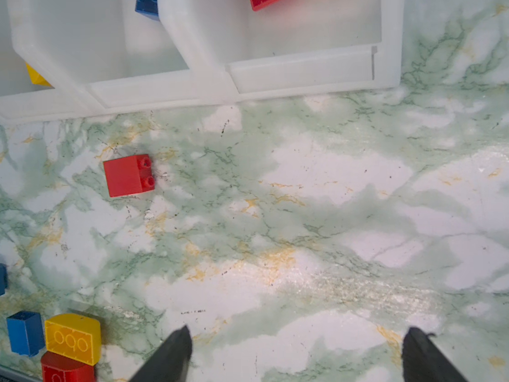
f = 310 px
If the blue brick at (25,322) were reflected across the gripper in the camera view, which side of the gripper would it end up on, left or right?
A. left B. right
B. right
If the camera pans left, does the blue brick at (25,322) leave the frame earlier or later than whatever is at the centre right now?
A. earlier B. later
B. later
